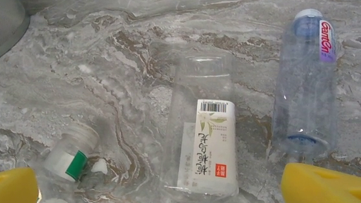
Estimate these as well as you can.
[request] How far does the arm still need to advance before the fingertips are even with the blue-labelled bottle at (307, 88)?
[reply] 0.139 meters.
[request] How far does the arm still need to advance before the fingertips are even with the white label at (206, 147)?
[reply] 0.113 meters.
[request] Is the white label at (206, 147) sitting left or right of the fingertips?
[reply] Right.
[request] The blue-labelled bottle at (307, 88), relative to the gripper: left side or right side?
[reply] Right.
